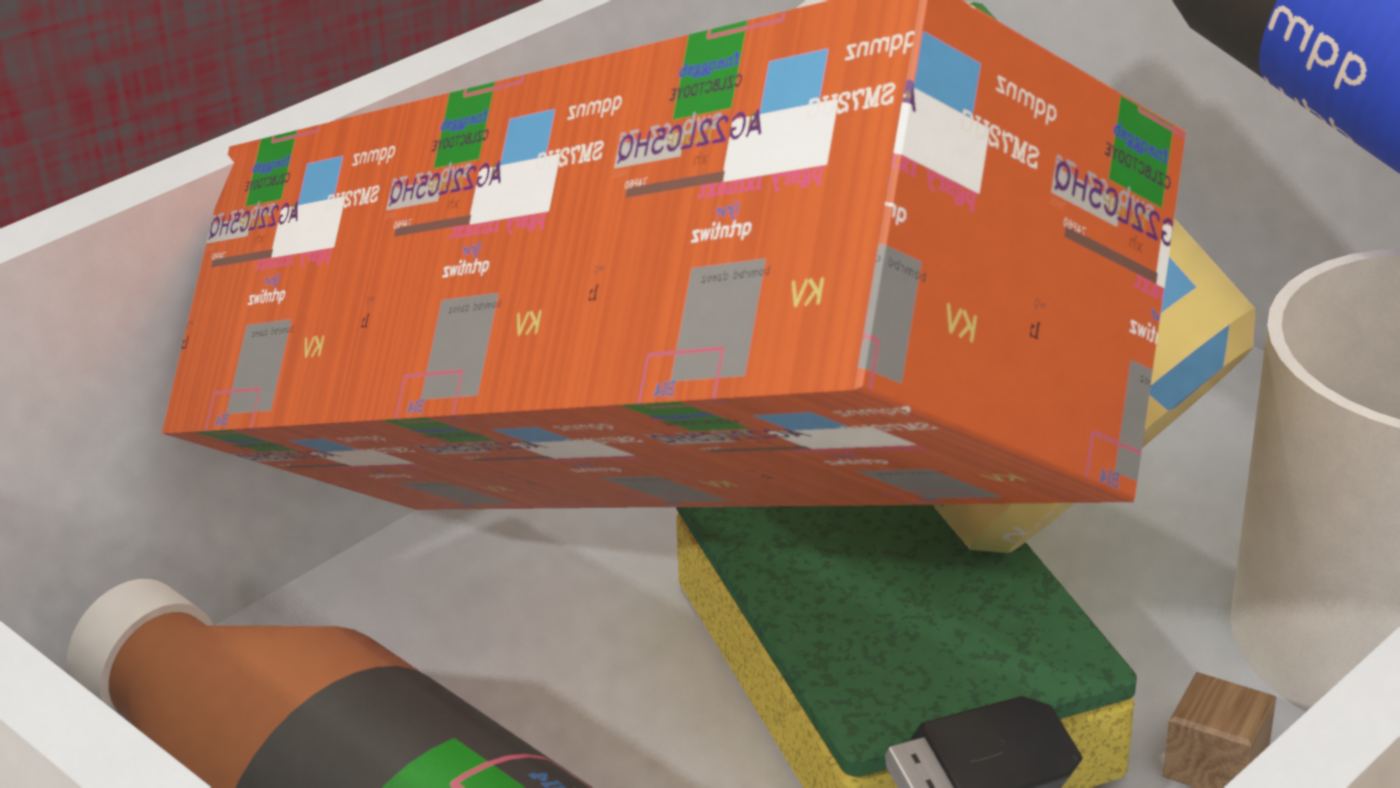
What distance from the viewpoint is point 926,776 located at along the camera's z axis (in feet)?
1.490

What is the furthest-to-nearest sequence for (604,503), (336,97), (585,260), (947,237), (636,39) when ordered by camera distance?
1. (636,39)
2. (336,97)
3. (604,503)
4. (585,260)
5. (947,237)

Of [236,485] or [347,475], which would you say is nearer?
[347,475]

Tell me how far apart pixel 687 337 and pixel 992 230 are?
0.053 metres

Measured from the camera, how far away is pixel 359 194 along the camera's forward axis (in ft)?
1.526

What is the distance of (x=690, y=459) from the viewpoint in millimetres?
419

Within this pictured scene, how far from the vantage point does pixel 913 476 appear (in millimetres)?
397

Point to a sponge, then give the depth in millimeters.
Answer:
(893,634), 502 millimeters

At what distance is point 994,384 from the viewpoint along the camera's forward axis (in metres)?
0.362

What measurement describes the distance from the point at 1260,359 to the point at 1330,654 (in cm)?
15.4

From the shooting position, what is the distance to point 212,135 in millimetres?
1071

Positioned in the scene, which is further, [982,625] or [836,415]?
[982,625]

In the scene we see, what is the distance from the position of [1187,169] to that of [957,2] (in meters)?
0.298

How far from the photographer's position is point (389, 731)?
433 mm

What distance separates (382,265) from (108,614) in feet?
0.348

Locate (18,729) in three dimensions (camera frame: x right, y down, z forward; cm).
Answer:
(-10.5, 5.2, 35.2)

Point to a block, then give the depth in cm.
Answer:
[1216,732], 49.0 cm

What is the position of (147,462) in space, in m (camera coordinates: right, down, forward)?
(-0.127, 0.016, 0.524)

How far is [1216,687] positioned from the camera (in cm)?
50.1
